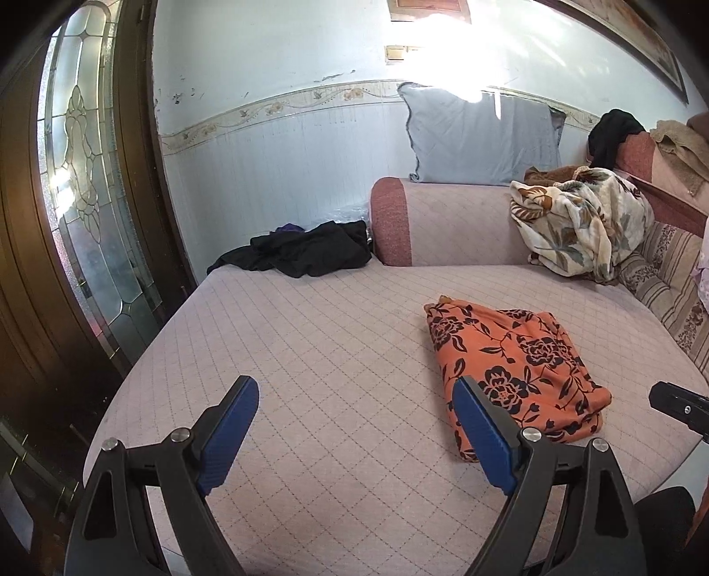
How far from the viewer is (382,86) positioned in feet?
2.40

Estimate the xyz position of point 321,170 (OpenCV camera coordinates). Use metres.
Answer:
(-0.120, -0.497, 0.921)

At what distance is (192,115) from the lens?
0.78m

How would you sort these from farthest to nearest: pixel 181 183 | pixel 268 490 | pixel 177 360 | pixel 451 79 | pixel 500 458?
pixel 181 183, pixel 451 79, pixel 177 360, pixel 268 490, pixel 500 458

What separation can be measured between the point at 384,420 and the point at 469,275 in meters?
0.47

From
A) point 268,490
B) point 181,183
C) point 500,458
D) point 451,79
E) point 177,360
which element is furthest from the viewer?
point 181,183

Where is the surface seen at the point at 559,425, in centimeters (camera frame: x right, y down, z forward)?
(23.7, 14.0, 22.4)

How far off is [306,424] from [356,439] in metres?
0.07

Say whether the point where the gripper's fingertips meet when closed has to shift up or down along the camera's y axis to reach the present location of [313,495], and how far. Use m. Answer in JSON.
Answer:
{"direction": "down", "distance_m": 0.178}

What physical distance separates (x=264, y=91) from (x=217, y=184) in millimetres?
429

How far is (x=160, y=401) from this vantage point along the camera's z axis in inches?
14.37

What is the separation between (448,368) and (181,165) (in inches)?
49.10

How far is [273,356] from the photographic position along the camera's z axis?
0.46m

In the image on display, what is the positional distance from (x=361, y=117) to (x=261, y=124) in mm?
379

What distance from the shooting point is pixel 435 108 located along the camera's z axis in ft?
2.25

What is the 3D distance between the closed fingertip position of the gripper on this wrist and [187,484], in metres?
0.09

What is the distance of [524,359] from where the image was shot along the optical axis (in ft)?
1.04

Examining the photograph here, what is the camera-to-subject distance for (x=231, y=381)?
16.07 inches

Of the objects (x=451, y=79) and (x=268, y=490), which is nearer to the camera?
(x=268, y=490)

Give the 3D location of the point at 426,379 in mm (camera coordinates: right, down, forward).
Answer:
(109, 115, 392)

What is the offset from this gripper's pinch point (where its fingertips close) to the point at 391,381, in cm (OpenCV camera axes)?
(5.6, 8.1, 26.5)

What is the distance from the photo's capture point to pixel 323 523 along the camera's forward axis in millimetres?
217

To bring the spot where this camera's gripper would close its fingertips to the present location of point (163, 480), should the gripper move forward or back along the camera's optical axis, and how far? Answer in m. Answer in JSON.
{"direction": "back", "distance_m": 0.083}

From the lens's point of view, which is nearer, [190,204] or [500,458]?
[500,458]

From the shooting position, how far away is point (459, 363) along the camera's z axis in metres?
0.33

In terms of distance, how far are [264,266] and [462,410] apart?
72.5 cm

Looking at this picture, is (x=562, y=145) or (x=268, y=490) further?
(x=562, y=145)
